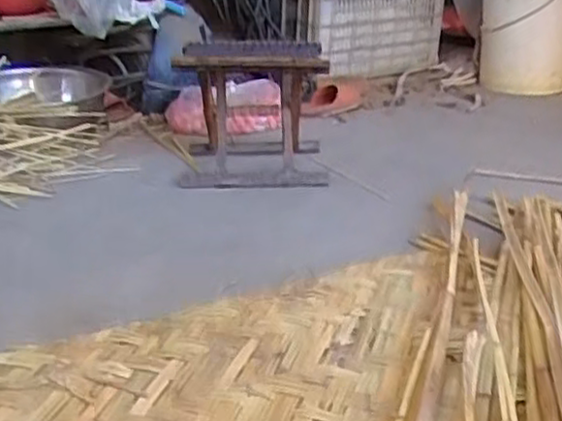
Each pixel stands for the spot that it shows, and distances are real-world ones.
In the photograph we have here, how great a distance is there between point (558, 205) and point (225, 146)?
0.673 m

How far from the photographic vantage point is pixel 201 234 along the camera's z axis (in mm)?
1312

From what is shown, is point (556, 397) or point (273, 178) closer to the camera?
point (556, 397)

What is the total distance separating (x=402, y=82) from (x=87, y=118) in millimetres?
871

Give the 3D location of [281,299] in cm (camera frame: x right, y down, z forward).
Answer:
(0.1, 11.6, 95.1)

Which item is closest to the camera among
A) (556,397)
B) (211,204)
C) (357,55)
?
(556,397)

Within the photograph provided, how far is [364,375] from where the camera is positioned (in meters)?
0.814

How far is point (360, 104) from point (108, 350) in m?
1.208

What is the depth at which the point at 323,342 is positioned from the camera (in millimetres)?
868

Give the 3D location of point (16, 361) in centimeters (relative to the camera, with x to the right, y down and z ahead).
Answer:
(-29.9, 17.1, 82.3)

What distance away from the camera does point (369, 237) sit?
146.4 cm

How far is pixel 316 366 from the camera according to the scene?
0.827 meters

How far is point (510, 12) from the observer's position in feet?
5.912

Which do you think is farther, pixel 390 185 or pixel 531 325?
pixel 390 185

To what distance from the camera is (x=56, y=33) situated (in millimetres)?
1717

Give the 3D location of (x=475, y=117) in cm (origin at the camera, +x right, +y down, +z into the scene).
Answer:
(47.5, -22.7, 179.6)

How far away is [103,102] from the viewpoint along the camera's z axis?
5.572 ft

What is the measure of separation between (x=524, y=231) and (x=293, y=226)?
1.358 ft

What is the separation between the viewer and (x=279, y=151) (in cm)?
154.1

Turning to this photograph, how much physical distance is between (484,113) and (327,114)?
39.1cm

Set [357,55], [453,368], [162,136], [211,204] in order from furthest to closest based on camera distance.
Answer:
[357,55]
[162,136]
[211,204]
[453,368]

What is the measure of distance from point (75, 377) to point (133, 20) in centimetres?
106.8

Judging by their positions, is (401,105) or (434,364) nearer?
(434,364)
